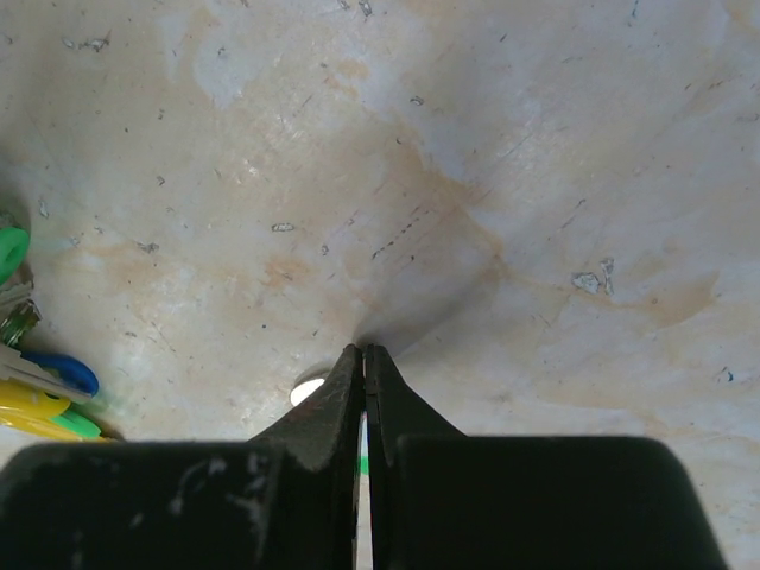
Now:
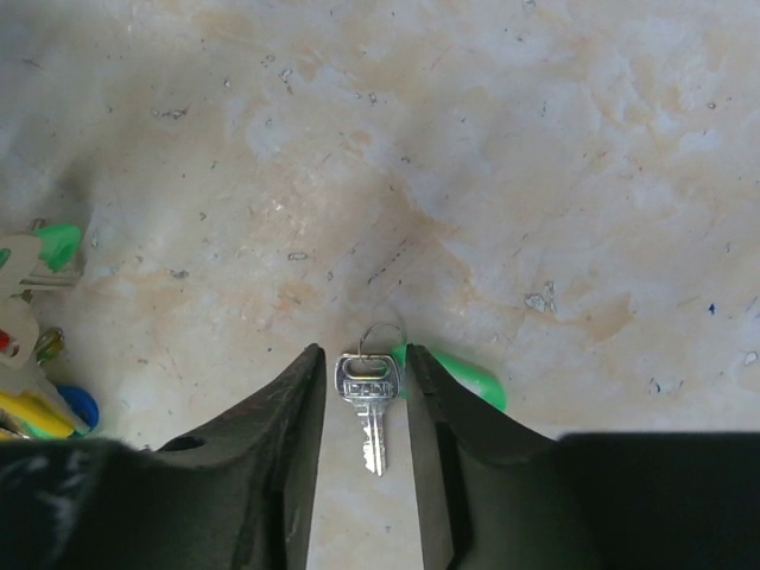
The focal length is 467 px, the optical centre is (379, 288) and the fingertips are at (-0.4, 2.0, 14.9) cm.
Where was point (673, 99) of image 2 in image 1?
out of view
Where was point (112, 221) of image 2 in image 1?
[56, 187]
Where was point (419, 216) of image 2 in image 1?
[437, 178]
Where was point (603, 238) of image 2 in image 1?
[694, 205]
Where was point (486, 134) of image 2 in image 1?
[537, 59]
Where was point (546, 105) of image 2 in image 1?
[638, 6]
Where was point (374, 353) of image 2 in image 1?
[383, 333]
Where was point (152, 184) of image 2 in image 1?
[91, 142]
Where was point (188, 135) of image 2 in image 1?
[119, 75]
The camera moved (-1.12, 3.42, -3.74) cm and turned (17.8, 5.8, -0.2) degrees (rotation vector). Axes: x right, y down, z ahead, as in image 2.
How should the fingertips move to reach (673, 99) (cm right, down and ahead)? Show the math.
Match in image 1: out of view, so can't triangulate
Depth by eye ≈ 14.9 cm
Right of the camera = (x - centre x) × depth / focal length = (673 - 379) × 14.9 / 467 = 9.4 cm
Down from the camera = (y - centre y) × depth / focal length = (99 - 288) × 14.9 / 467 = -6.0 cm
Offset = (right, down, depth) - fingertips = (9.4, -6.0, 14.9) - (-0.4, 2.0, 14.9) = (9.8, -8.0, 0.0) cm
Would the fingertips close on that exact spot? no
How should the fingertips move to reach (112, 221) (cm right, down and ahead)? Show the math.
Match in image 1: (56, 187)
Lens distortion: small
With the camera's turn undone = (56, 187) rotated by (-17.8, -5.8, 0.2) degrees = (-12, 330)
Disparity in x = -12 - 112 = -124 px
Pixels from centre = -12 - 379 = -391 px
Depth = (focal length × move right - pixels from centre × move ahead) / disparity = (467 × (-1.12) - (-391) × (-3.74)) / (-124) = (-523.04 - 1462.34) / (-124) = -1985.38 / (-124) = 16.0 cm
Right of the camera ≈ -9.3 cm
Down from the camera ≈ -2.3 cm
Offset = (right, down, depth) - fingertips = (-9.3, -2.3, 16.0) - (-0.4, 2.0, 14.9) = (-8.9, -4.3, 1.1) cm
Would the fingertips close on that exact spot? no
